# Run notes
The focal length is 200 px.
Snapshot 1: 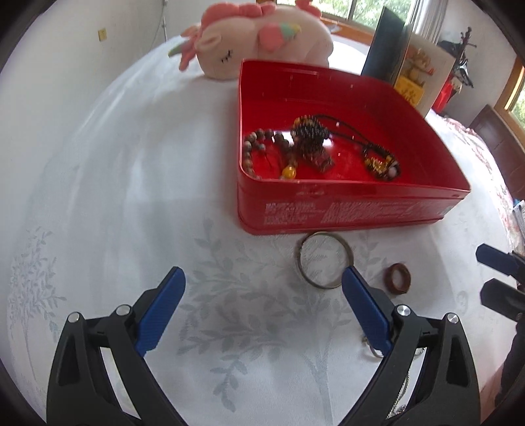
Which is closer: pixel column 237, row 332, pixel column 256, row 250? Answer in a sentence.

The nearer one is pixel column 237, row 332.

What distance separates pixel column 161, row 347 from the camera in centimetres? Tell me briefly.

Somewhere near 11.0 cm.

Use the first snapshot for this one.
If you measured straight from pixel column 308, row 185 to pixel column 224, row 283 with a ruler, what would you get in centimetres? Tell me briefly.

roughly 9.1 cm

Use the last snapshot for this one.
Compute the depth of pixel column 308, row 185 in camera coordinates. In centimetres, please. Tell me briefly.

10.9 cm.

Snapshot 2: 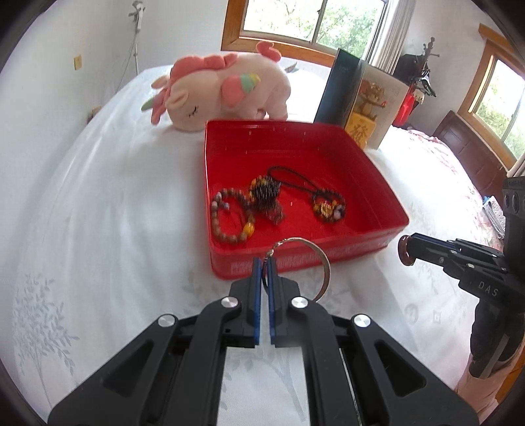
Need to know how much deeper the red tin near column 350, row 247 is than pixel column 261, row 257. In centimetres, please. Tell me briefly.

3.9 cm, approximately.

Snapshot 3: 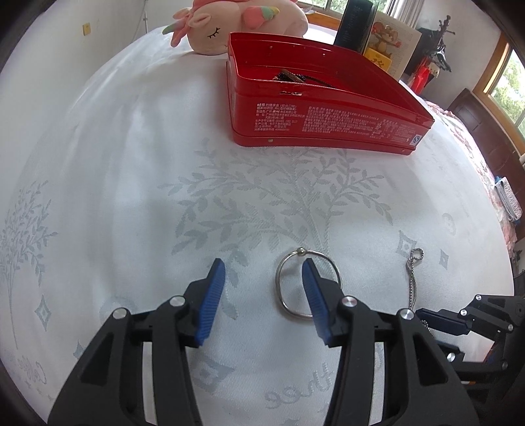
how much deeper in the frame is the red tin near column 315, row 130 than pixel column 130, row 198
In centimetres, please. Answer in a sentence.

The red tin near column 315, row 130 is farther by 3.2 cm.

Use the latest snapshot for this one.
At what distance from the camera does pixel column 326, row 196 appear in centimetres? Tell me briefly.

Roughly 16.1 cm from the viewpoint.

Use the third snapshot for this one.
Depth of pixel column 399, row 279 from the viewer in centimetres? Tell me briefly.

13.3 cm or so.

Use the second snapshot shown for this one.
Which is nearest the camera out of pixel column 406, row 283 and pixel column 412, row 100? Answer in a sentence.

Pretty sure it's pixel column 406, row 283.

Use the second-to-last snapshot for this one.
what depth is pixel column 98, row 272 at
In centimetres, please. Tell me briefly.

17.8 cm or so.

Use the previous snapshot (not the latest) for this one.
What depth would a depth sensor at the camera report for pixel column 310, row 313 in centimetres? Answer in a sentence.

It's about 7.1 cm away.

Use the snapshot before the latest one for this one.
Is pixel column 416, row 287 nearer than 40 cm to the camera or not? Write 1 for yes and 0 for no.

1

